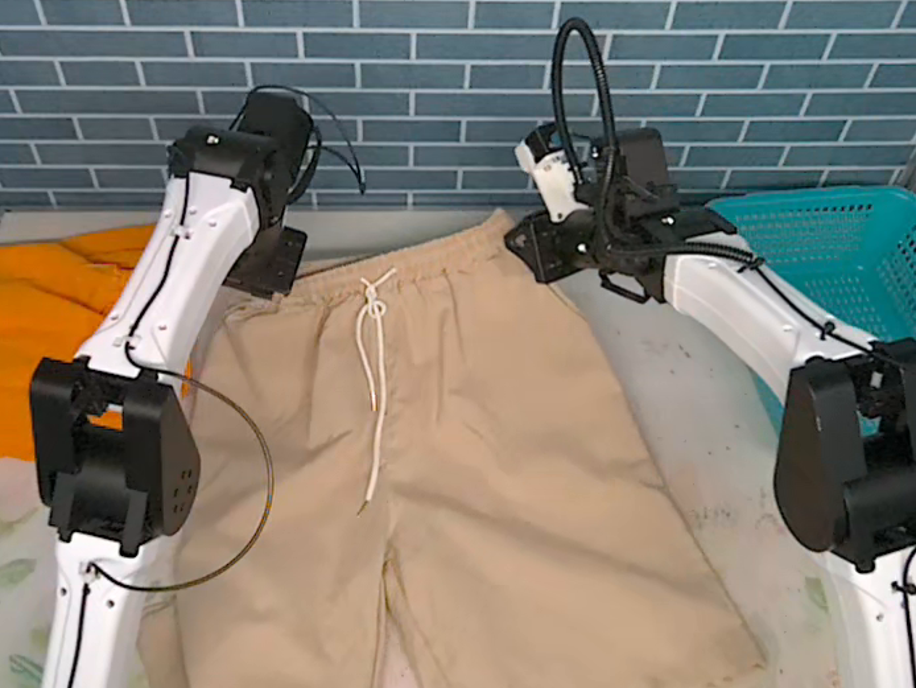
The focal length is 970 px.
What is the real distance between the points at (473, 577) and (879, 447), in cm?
41.5
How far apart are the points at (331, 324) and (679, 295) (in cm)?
38.1
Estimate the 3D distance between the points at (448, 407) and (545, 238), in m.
0.208
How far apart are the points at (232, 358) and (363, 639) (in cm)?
34.0
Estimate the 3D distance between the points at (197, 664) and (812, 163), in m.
0.935
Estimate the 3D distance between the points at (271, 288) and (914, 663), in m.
0.590
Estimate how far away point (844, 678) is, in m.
0.665
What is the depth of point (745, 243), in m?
0.760
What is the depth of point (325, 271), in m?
1.006
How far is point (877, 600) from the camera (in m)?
0.629
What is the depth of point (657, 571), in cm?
92.4
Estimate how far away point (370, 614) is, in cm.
88.3
